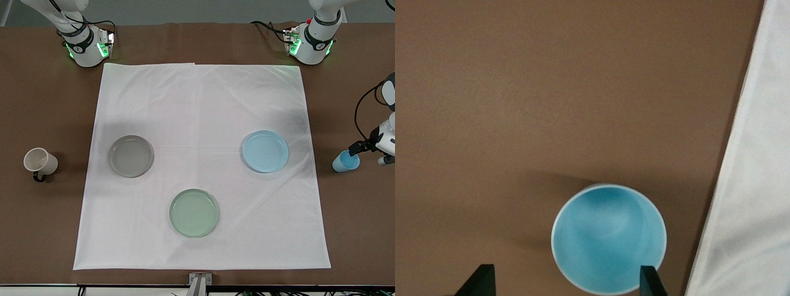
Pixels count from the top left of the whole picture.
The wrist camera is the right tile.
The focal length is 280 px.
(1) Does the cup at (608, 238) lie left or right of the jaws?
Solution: right
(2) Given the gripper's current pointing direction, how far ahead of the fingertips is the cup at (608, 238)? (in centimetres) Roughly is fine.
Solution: approx. 10 centimetres
